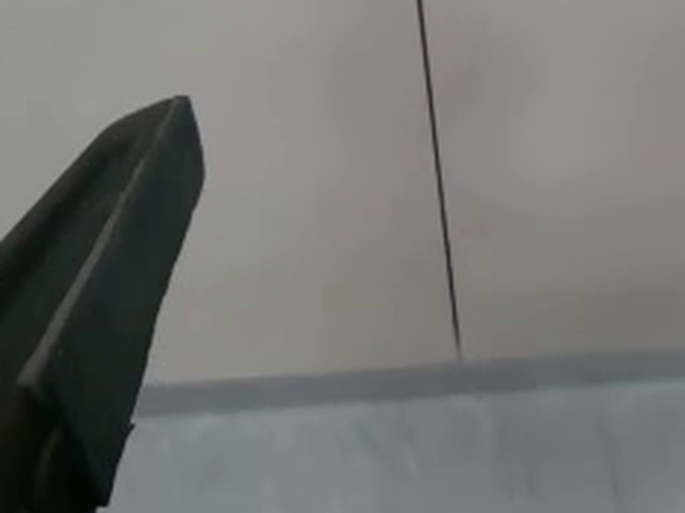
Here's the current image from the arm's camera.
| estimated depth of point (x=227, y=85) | 0.589 metres. |
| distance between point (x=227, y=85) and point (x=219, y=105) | 0.017 metres. |
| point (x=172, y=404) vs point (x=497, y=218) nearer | Point (x=497, y=218). |
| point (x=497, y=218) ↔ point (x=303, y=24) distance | 0.209 metres. |
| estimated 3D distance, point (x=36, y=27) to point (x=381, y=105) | 0.207 metres. |
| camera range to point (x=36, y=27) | 0.562 metres. |
